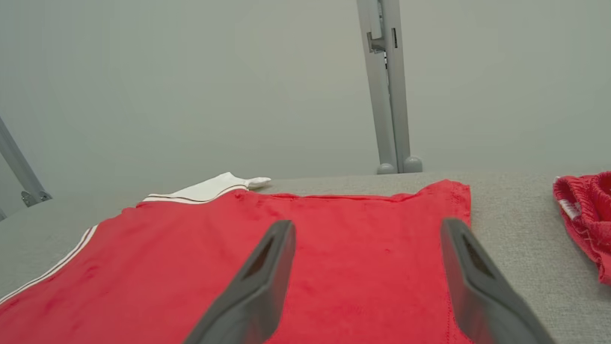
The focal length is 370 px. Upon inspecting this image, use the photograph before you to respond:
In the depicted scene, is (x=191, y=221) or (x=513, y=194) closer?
(x=513, y=194)

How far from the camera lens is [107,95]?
87.8 centimetres

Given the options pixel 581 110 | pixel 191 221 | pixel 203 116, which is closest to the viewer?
pixel 191 221

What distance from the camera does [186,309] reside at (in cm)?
29.2

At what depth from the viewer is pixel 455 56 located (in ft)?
2.117

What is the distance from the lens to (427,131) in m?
0.719

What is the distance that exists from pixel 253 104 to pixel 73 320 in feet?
1.785

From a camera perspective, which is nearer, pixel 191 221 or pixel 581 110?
pixel 191 221

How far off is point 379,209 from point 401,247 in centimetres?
6.7

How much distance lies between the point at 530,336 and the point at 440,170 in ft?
2.378

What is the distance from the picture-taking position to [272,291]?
8.6 centimetres

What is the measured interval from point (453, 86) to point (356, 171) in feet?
0.844

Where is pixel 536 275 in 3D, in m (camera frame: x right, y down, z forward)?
(0.166, 0.074, 0.241)

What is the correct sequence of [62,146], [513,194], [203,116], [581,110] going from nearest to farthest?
1. [513,194]
2. [581,110]
3. [203,116]
4. [62,146]

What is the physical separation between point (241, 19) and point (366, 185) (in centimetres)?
45.4

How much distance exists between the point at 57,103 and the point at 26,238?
51.5 cm

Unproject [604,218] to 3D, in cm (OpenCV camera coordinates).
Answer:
(21.3, 3.2, 23.4)

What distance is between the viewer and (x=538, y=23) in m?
0.585

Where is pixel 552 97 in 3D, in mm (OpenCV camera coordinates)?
(446, -137, 623)

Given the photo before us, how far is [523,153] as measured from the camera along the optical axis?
0.680 meters

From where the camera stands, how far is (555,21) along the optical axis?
22.69 inches

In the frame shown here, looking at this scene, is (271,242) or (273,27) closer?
(271,242)

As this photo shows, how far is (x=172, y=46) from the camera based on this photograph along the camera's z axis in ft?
2.574
